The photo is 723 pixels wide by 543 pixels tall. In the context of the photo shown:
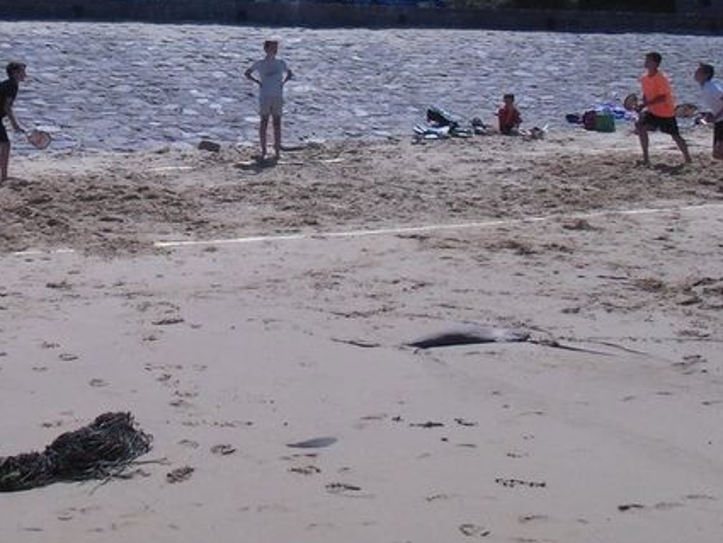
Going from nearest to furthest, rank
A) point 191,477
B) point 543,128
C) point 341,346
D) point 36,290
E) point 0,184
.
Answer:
point 191,477 < point 341,346 < point 36,290 < point 0,184 < point 543,128

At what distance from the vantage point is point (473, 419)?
5.30 m

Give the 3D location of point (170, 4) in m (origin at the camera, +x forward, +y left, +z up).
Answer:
(23.30, 3.76, 5.27)

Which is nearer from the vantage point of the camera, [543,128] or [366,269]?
[366,269]

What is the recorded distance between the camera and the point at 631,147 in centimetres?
1781

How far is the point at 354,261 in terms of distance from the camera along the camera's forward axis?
9.45m

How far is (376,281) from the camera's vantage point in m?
8.61

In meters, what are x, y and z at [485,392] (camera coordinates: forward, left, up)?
(5.73, -0.57, -0.55)

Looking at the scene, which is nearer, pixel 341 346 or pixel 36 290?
pixel 341 346

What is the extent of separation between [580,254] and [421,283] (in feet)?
5.68

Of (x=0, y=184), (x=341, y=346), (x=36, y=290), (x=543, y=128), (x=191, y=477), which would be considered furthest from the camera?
(x=543, y=128)

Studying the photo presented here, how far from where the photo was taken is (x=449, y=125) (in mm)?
18819

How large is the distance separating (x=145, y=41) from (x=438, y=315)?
15.7 meters

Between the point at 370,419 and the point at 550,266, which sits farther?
the point at 550,266

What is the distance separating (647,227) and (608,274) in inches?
93.1

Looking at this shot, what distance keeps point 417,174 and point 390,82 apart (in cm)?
774

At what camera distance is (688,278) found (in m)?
8.62

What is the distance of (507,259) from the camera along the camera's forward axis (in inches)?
371

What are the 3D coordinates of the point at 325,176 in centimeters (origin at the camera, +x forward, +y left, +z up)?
(1429, 42, 113)

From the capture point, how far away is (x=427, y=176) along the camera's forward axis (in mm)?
14449

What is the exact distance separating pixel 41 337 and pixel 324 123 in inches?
519

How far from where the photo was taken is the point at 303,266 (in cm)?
923

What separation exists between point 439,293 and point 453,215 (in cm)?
388
